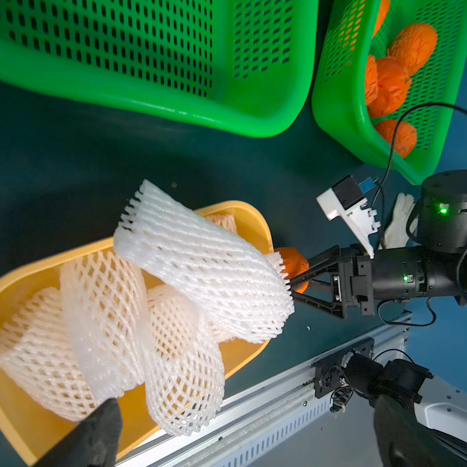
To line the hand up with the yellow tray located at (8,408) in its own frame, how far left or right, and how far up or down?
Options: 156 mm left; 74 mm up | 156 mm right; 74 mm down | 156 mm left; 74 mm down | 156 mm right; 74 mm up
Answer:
156 mm left; 74 mm down
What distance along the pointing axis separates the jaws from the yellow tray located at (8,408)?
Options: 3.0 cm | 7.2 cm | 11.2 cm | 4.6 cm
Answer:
4.6 cm
